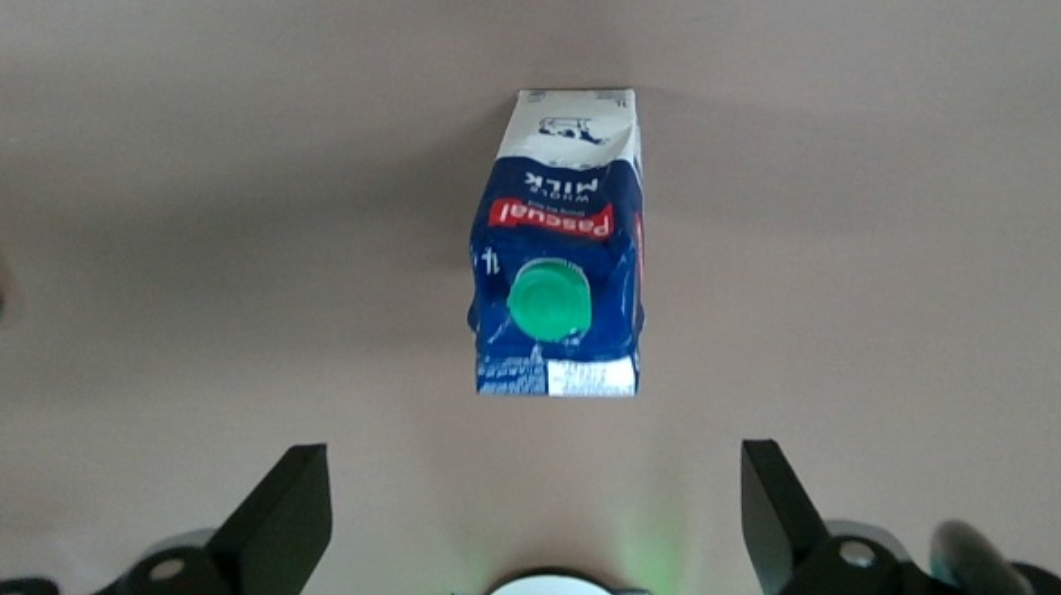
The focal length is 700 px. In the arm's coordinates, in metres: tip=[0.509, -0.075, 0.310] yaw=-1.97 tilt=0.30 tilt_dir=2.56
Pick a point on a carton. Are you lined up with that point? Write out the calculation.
Carton: at (558, 269)
Where the gripper would land: (580, 135)
Error right in the image ≈ -0.004 m
Error up in the image ≈ -0.019 m
Image right, in the arm's axes = (cos(yaw), sin(yaw)) = (cos(-1.97), sin(-1.97)) = (-0.389, -0.921)
Image up, in the arm's axes = (-sin(yaw), cos(yaw)) = (0.921, -0.389)
Move = error right × image right + error up × image up = -0.004 × (-0.389, -0.921) + (-0.019) × (0.921, -0.389) = (-0.016, 0.011) m
Target = tip + move = (0.509, -0.075) + (-0.016, 0.011) = (0.493, -0.064) m
Length of the move = √((-0.016)² + 0.011²) = 0.019 m
Lined up (within 0.02 m)? 0.019 < 0.02, so yes
